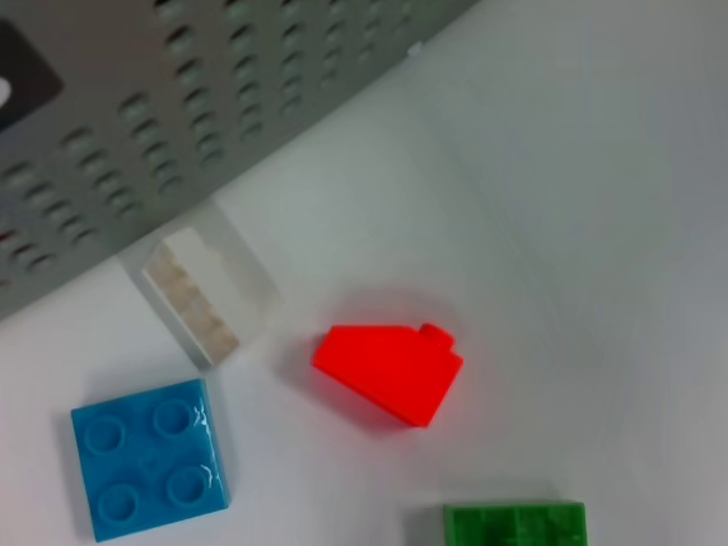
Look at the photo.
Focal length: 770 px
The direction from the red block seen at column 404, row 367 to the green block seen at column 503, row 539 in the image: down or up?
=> Down
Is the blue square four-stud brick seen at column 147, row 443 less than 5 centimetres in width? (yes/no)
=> Yes
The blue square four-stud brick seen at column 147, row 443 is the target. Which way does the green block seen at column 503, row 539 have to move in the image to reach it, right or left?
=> Left
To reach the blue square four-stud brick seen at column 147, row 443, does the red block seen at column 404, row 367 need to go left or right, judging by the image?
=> Left
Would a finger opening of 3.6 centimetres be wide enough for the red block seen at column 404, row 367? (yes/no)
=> Yes
